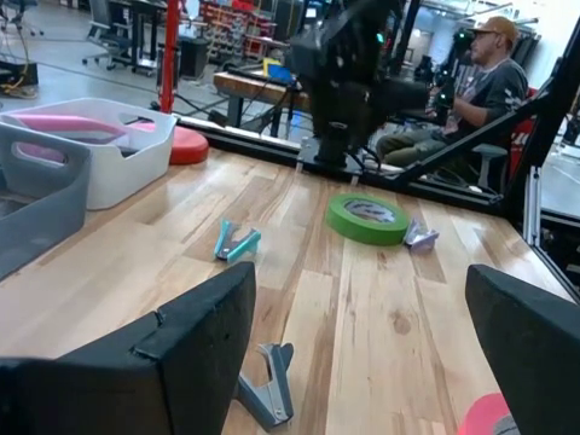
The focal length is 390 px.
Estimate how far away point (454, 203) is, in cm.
77.5
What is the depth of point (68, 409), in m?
0.04
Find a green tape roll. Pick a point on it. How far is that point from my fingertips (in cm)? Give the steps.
Where the fingertips would meet: at (368, 289), depth ~ 11.0 cm
Green tape roll: at (365, 218), depth ~ 55.9 cm
Forward = object depth - fingertip depth = 55.9 - 11.0 = 44.9 cm
Right of the fingertips ~ 3.8 cm
Down from the fingertips ~ -2.4 cm
Distance = sqrt(forward**2 + right**2 + down**2) = sqrt(44.9**2 + 3.8**2 + (-2.4)**2) = 45.1 cm
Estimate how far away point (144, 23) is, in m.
4.77
